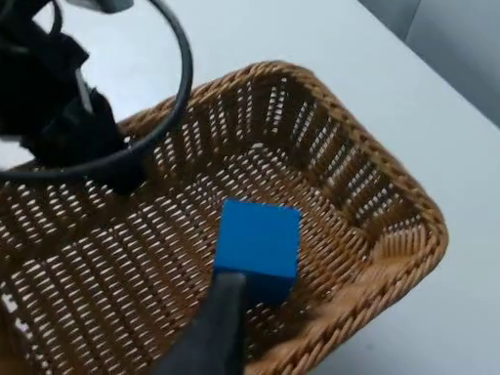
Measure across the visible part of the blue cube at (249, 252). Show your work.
Real span ≈ 5.1 cm
Edge pixels: (217, 248), (297, 259)
Span in pixels = sqrt((297 - 217)^2 + (259 - 248)^2) = 81 px
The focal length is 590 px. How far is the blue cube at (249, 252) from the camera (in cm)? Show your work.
Depth = focal length * real span / span in pixels = 590 * 5.1 / 81 = 37.1 cm
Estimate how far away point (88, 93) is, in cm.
34.6
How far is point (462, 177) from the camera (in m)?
0.642
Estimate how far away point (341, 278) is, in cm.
46.7
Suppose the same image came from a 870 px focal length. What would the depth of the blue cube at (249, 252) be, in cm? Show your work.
Depth = focal length * real span / span in pixels = 870 * 5.1 / 81 = 54.8 cm
